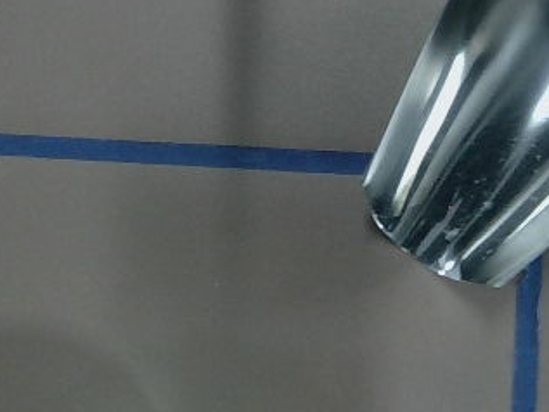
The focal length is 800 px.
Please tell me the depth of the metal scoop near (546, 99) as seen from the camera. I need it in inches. 12.1 in
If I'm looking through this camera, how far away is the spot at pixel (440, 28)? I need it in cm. 30.5 cm
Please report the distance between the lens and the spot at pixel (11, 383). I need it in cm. 37.4 cm
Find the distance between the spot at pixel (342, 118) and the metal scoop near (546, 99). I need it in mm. 86 mm
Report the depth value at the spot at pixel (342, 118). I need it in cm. 34.6 cm
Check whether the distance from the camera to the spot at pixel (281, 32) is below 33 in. Yep
